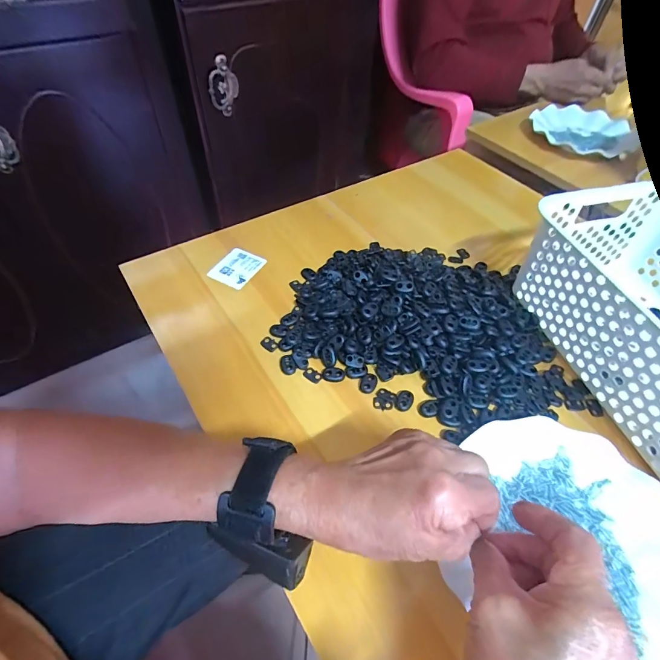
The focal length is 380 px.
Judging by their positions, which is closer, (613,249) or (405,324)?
(405,324)

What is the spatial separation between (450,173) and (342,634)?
632mm

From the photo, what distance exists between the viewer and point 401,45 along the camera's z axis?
85.8cm

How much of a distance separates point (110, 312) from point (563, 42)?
4.350 ft

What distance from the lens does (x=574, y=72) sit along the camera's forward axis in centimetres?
76.0

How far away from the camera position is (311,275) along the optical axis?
45.8 centimetres

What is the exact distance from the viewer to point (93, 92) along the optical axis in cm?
65.1

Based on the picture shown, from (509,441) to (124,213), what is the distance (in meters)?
1.040

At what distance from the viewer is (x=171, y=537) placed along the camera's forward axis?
330 millimetres

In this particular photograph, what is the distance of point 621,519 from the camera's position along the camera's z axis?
0.298m

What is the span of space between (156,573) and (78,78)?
72.2cm

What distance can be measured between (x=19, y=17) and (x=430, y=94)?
0.738 metres

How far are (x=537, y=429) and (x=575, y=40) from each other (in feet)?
3.902

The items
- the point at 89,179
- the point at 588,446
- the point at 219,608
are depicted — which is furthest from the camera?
the point at 89,179

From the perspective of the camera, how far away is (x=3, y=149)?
57.2 centimetres

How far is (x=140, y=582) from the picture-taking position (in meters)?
0.316

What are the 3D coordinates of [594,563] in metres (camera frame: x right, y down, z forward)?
(0.130, 0.115, 0.187)

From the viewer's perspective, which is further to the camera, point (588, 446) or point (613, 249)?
point (613, 249)

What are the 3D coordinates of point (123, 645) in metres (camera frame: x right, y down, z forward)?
(-0.175, 0.268, 0.323)

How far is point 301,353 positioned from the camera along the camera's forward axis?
38.7 centimetres

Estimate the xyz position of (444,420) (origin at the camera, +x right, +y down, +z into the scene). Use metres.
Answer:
(0.104, 0.082, 0.347)

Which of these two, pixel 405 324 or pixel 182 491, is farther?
pixel 405 324

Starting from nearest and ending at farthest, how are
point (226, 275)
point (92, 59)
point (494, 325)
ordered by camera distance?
point (494, 325)
point (226, 275)
point (92, 59)
